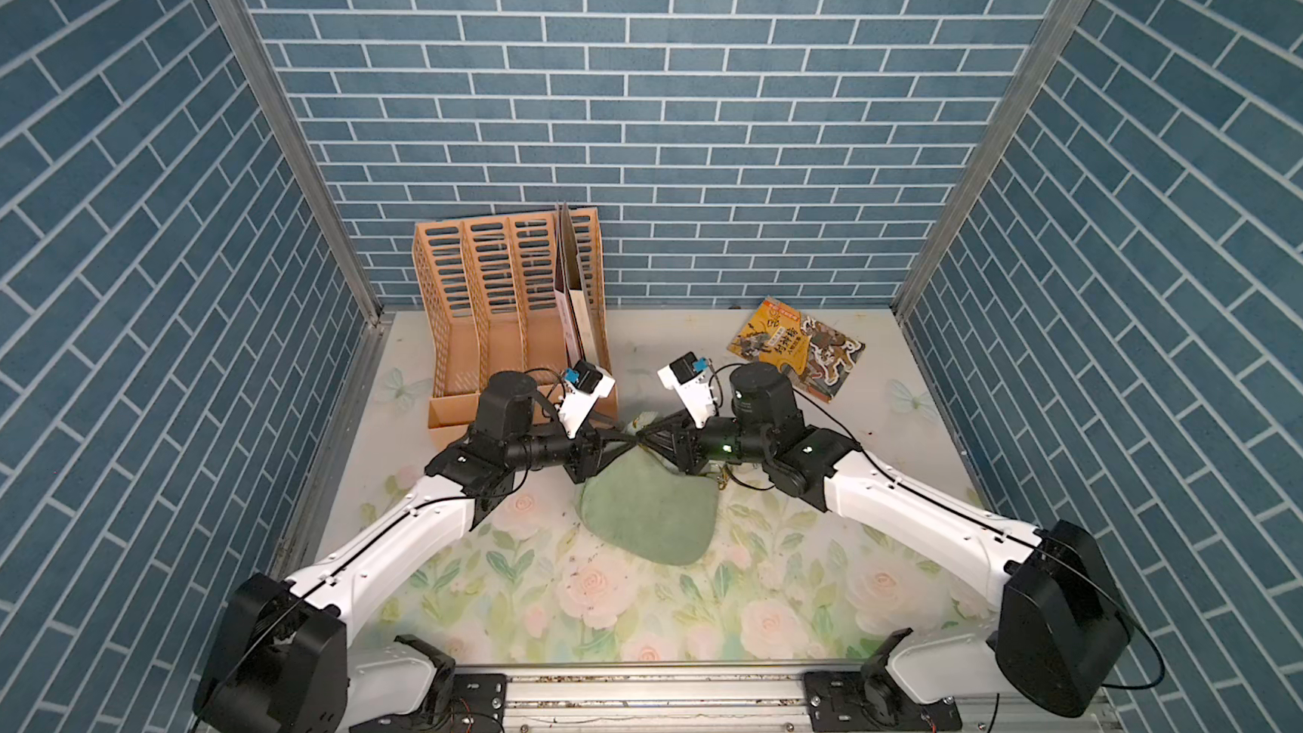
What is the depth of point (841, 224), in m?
1.104
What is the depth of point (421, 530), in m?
0.522
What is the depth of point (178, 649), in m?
0.717
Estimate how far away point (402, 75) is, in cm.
87.9
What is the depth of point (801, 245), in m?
1.137
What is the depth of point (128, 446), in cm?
63.7
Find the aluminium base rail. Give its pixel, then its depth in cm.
(563, 708), 76.2 cm
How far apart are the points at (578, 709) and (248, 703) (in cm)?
46.9
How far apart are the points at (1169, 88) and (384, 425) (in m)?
1.253
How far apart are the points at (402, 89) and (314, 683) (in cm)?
84.0
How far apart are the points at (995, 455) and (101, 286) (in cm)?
130.6
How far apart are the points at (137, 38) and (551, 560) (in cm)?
86.5
